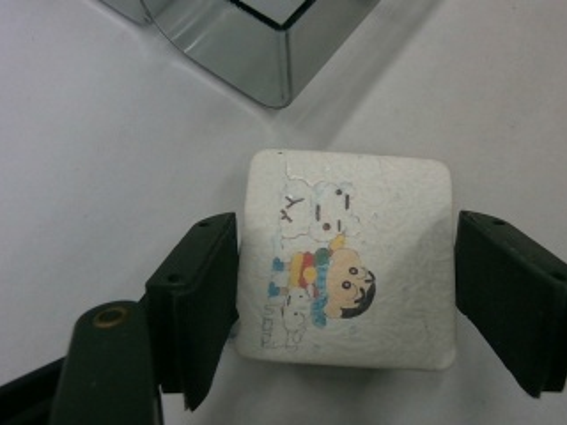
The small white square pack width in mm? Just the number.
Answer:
49
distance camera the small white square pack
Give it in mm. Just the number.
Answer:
88
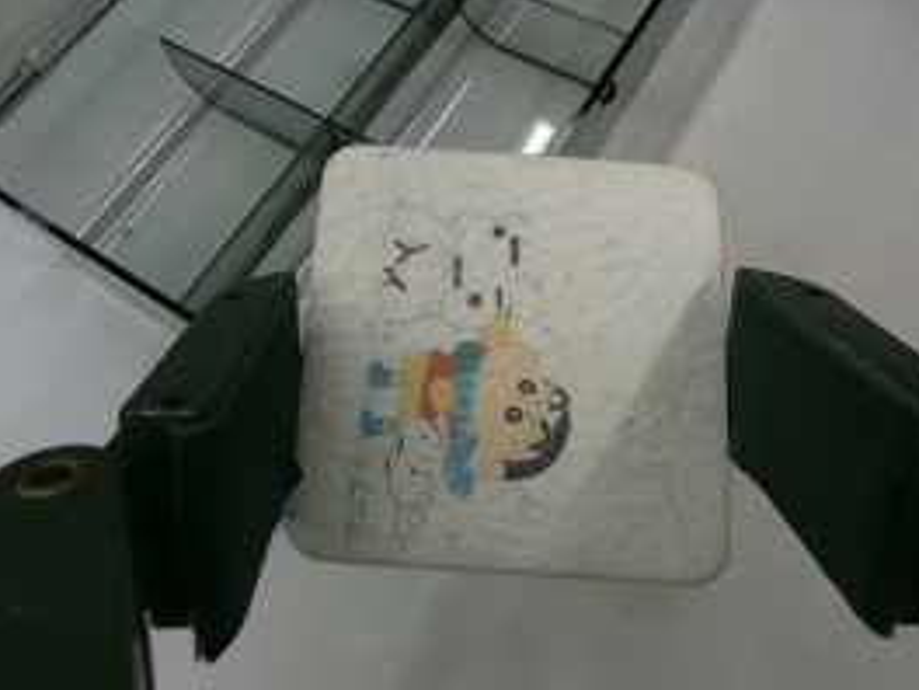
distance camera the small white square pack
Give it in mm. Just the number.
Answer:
89
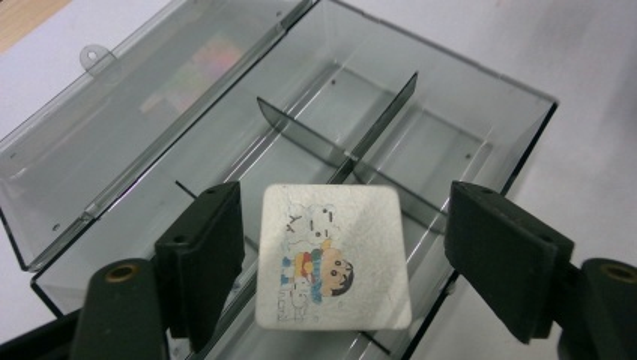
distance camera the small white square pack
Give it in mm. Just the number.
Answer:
119
